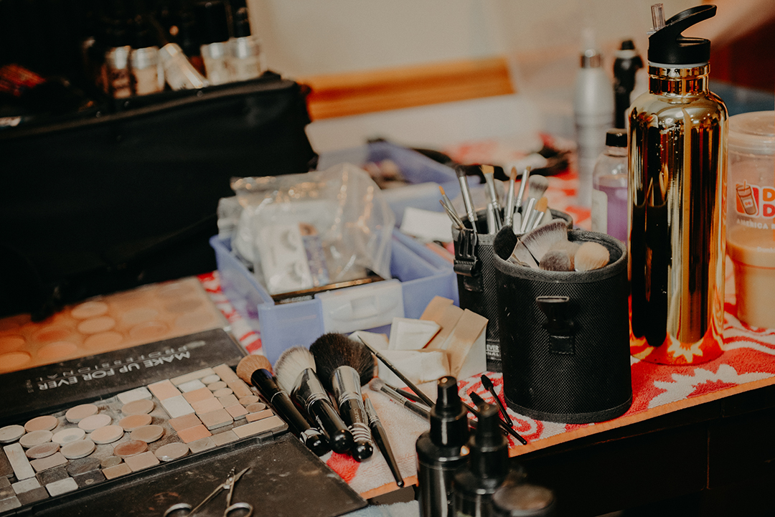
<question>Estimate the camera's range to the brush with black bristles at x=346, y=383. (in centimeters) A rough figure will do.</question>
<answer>Its depth is about 86 centimeters.</answer>
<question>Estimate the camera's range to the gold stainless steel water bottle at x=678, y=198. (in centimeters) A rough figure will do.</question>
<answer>Its depth is about 85 centimeters.</answer>
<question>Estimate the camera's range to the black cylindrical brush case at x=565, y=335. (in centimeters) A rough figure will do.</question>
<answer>Its depth is about 80 centimeters.</answer>
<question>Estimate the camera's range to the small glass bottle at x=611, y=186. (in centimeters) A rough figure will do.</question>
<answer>Its depth is about 102 centimeters.</answer>
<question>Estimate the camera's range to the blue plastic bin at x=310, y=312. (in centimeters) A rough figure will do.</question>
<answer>Its depth is about 94 centimeters.</answer>
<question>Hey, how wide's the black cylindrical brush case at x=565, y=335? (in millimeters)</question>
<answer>Somewhere near 92 millimeters.</answer>
